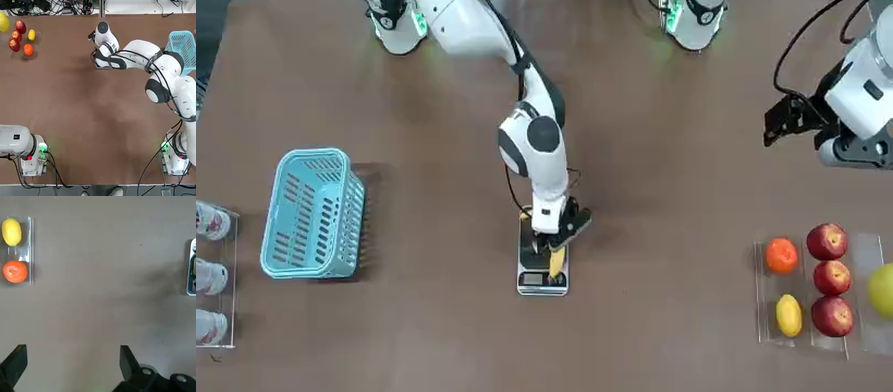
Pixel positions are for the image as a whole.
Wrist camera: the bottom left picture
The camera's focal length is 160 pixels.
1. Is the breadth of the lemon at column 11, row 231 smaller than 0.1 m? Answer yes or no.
Yes.
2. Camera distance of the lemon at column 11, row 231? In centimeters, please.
Around 47.5 cm.
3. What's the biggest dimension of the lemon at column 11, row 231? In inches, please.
I'd say 3.3 in.
